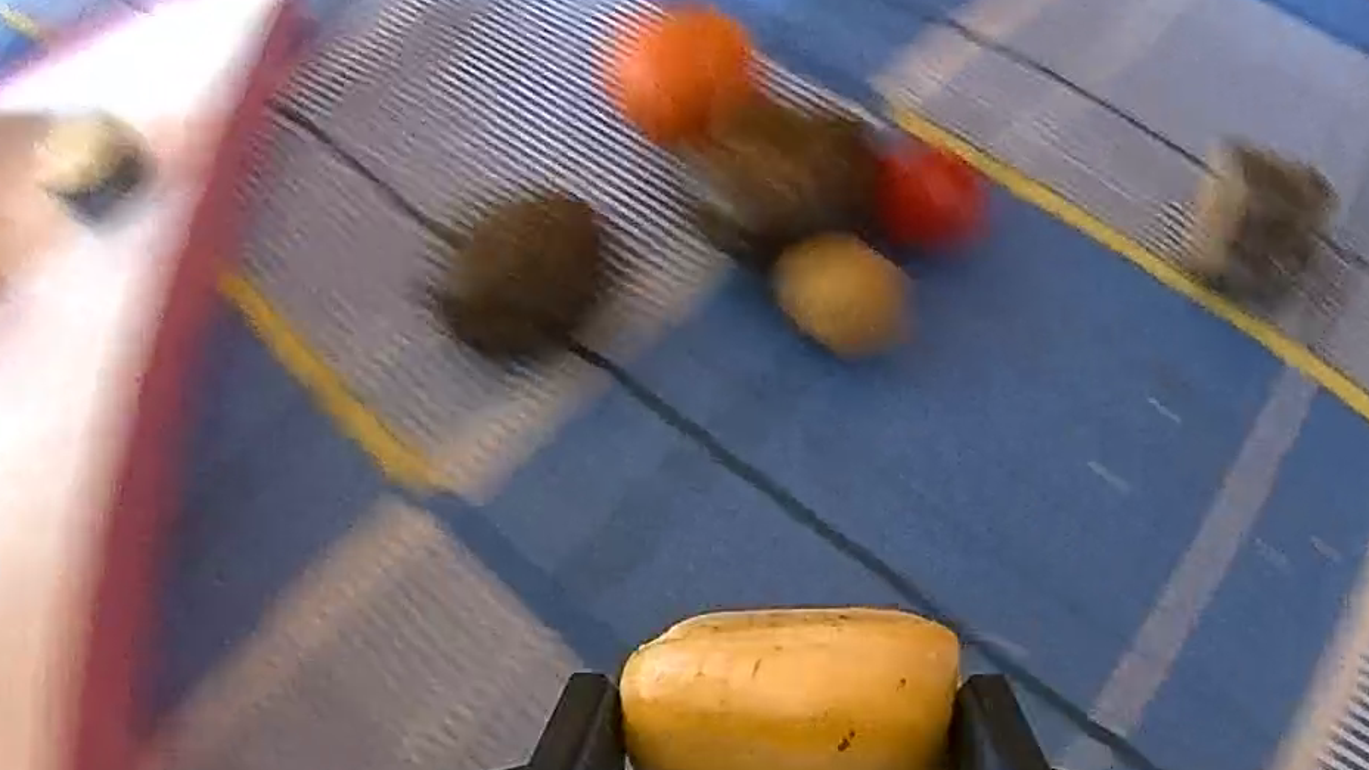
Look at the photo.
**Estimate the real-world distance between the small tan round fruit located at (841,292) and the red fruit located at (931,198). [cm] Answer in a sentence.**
The estimated distance from the red fruit located at (931,198) to the small tan round fruit located at (841,292) is 3.4 centimeters.

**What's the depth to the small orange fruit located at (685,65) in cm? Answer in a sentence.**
As far as I can tell, the small orange fruit located at (685,65) is 20.9 centimeters from the camera.

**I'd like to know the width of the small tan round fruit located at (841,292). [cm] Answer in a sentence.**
The estimated width of the small tan round fruit located at (841,292) is 3.1 centimeters.

